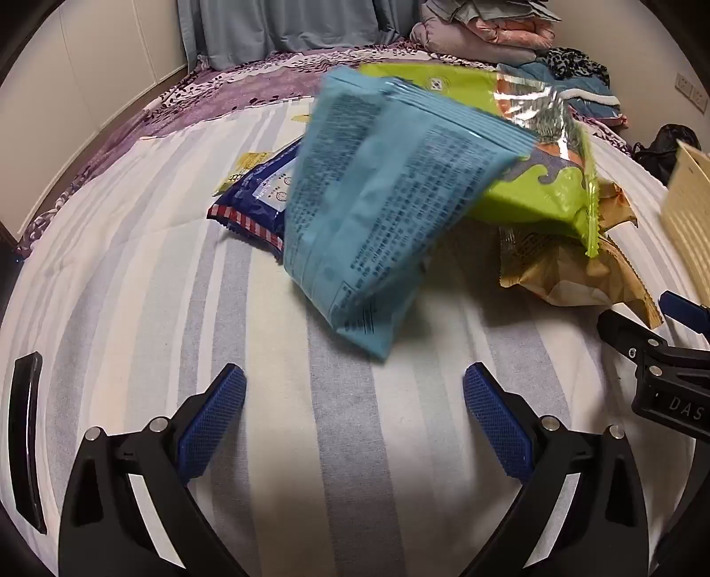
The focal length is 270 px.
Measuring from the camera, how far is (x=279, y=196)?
0.144 m

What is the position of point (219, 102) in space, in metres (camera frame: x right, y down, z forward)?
(-0.376, -0.534, 0.571)

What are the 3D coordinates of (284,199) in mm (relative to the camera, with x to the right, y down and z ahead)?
(-38, -51, 144)

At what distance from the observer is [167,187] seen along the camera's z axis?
21.6cm

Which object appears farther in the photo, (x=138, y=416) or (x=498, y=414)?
(x=138, y=416)

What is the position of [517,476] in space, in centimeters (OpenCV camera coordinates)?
(4.7, 5.2, 5.3)

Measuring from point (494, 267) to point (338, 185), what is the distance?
0.098 m

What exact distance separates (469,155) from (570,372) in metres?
0.114

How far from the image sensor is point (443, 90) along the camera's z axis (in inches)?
4.13

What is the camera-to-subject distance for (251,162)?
195 mm

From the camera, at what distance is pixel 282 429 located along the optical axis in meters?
0.099

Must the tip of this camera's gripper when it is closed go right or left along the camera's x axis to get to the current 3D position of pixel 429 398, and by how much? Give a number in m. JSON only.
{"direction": "right", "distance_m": 0.032}

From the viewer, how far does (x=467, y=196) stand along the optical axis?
68 mm

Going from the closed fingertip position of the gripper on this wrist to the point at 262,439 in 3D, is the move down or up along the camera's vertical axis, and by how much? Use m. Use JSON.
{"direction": "down", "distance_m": 0.026}

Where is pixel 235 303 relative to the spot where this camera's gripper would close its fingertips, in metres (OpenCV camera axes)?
(-0.060, -0.028, 0.003)

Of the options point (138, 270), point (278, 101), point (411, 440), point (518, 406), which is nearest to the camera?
point (518, 406)

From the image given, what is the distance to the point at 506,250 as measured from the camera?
0.358 ft

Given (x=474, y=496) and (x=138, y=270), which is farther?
(x=138, y=270)

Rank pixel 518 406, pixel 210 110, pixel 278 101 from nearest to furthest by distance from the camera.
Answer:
pixel 518 406
pixel 278 101
pixel 210 110

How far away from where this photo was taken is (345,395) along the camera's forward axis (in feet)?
0.350

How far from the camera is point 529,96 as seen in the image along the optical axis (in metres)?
0.088

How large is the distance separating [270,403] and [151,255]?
145mm

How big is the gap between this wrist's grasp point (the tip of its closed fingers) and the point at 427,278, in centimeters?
5.7

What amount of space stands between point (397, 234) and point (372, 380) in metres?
0.061

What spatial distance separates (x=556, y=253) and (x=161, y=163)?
16.29 inches

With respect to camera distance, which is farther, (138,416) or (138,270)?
(138,270)

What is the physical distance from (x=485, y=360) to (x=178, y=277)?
6.96 inches
